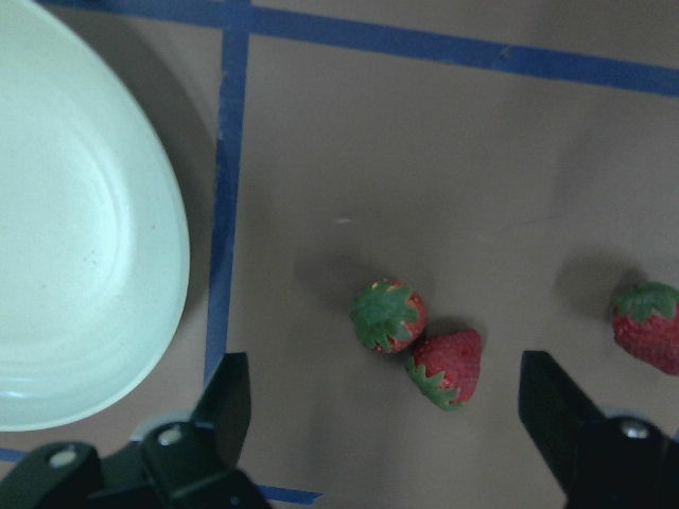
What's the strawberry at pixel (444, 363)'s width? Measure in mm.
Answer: 29 mm.
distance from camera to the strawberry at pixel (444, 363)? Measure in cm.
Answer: 20.5 cm.
